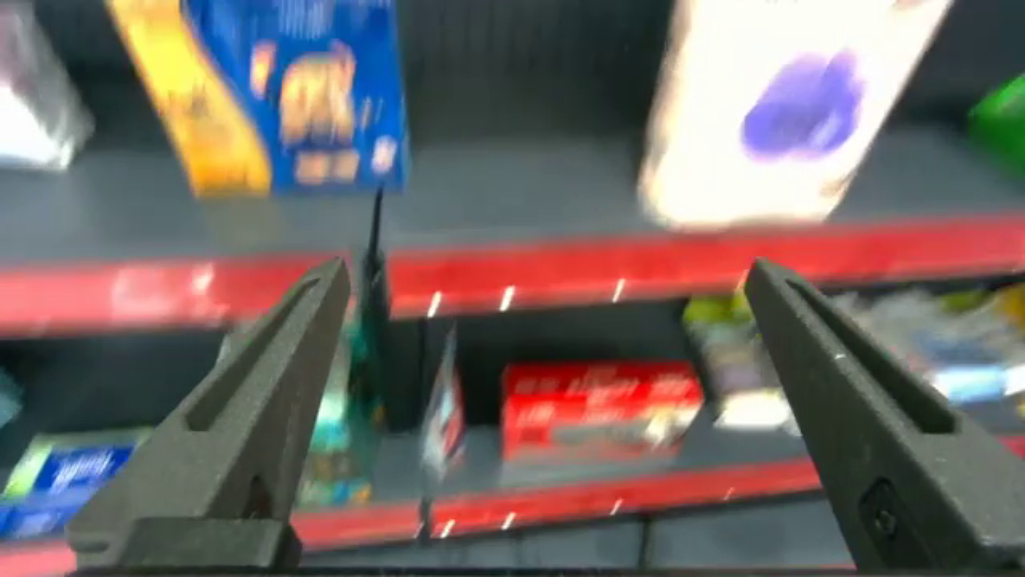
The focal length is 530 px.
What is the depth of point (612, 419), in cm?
63.7
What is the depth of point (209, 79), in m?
0.342
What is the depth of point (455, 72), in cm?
56.8
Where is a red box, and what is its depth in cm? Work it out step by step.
Pixel: (585, 409)
Endpoints: (503, 411), (697, 411)
Apparent size = 697 - 503 = 194 px
Actual size ≈ 23.7 cm
Distance = focal length × actual size / apparent size = 530 × 23.7 / 194 = 64.7 cm
